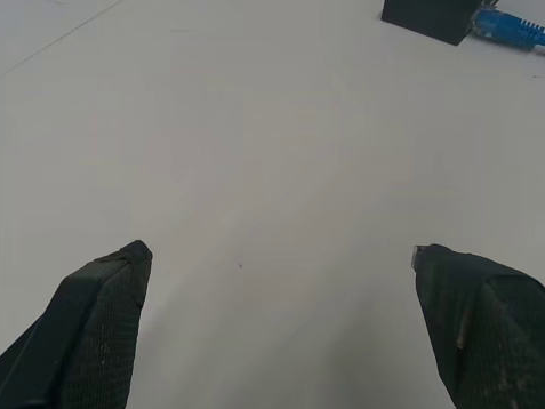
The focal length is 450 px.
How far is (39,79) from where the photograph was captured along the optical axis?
23.8 cm

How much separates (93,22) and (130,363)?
9.70 inches

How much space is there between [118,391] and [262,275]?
0.087m

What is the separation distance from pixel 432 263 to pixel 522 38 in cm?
18.9

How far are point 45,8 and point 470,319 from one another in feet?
1.011

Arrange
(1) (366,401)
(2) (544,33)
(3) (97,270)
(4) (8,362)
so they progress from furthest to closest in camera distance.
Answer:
(2) (544,33)
(1) (366,401)
(3) (97,270)
(4) (8,362)

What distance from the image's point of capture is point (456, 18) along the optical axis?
232 millimetres

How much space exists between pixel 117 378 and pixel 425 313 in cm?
6.3

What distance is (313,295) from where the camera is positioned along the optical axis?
0.153m

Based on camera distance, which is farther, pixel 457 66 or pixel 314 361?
pixel 457 66

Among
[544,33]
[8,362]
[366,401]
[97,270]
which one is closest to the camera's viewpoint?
[8,362]

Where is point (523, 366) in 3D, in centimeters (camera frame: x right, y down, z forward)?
(3.5, 2.3, 6.5)

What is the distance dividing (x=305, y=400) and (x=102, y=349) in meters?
0.080

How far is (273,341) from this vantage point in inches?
5.67

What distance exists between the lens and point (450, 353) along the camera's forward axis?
0.083m

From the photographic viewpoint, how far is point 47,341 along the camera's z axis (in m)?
0.061

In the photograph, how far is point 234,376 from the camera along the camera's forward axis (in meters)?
0.136

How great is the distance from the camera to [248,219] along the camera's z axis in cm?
17.4

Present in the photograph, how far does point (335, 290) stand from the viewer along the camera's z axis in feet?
0.503

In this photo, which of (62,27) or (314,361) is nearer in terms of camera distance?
(314,361)

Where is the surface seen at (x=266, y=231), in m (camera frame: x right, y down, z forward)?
(-0.002, 0.010, 0.171)

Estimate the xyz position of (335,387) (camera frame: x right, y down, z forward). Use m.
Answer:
(0.018, 0.054, 0.132)

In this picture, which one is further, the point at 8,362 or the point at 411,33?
the point at 411,33
